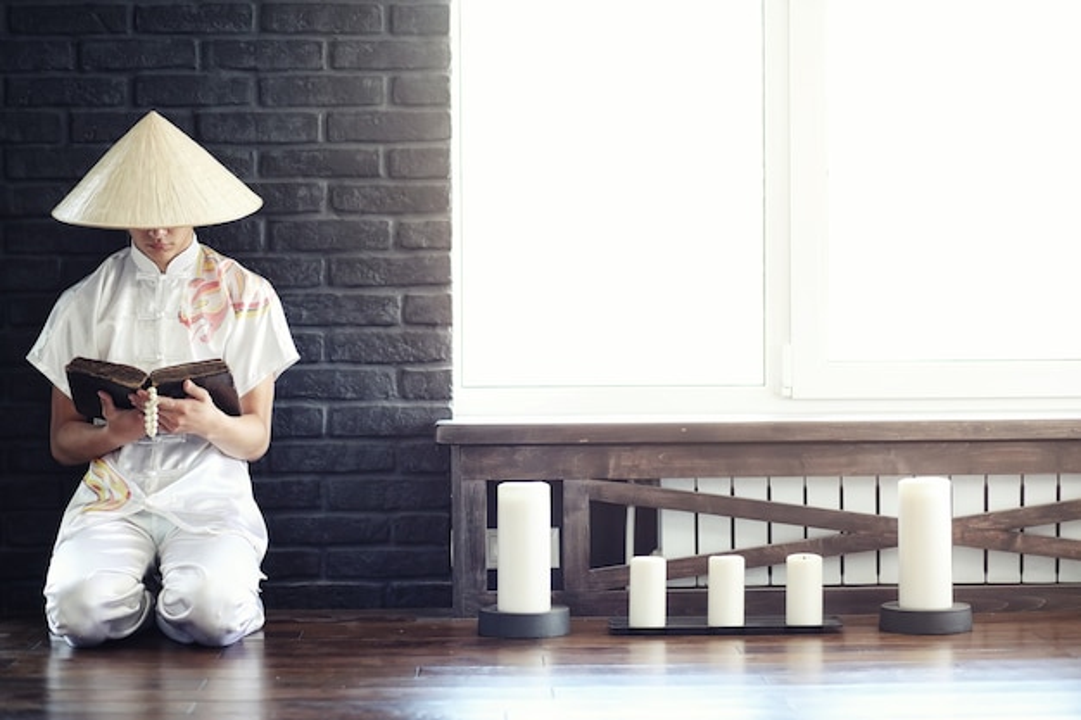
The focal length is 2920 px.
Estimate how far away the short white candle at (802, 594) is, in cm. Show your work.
Edges: (804, 552), (804, 626)
True size ≈ 15.9 cm
Size in the image = 626 - 552 = 74 px
Distance = focal length * true size / size in the image = 2920 * 15.9 / 74 = 627.4 cm
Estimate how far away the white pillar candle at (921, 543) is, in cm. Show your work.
Edges: (924, 476), (925, 611)
True size ≈ 28.9 cm
Size in the image = sqrt((925 - 924)^2 + (611 - 476)^2) = 135 px
Distance = focal length * true size / size in the image = 2920 * 28.9 / 135 = 625.1 cm
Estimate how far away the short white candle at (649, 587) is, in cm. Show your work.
Edges: (647, 555), (647, 628)
True size ≈ 15.7 cm
Size in the image = 628 - 555 = 73 px
Distance = focal length * true size / size in the image = 2920 * 15.7 / 73 = 628.0 cm
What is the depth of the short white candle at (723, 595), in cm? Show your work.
Edges: (726, 555), (725, 627)
True size ≈ 15.6 cm
Size in the image = sqrt((726 - 725)^2 + (627 - 555)^2) = 72 px
Distance = focal length * true size / size in the image = 2920 * 15.6 / 72 = 632.7 cm
